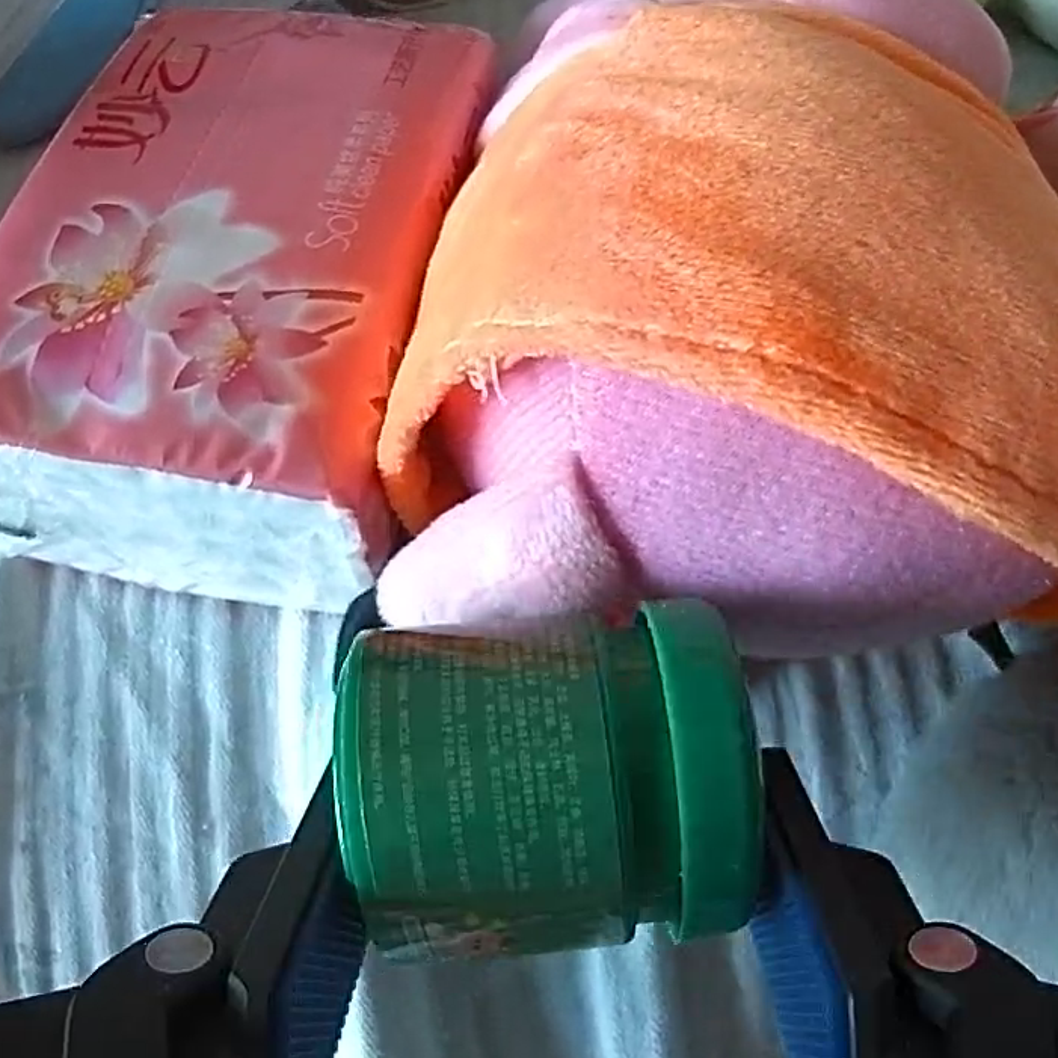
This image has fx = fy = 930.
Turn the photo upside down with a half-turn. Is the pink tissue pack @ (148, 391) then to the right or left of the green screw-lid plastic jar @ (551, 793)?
right
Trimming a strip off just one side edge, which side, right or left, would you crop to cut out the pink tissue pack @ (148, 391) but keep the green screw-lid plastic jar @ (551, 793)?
left
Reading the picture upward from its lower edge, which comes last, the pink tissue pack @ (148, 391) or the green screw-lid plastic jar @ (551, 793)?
the pink tissue pack
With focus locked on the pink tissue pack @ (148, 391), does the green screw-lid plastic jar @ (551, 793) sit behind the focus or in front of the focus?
in front of the focus
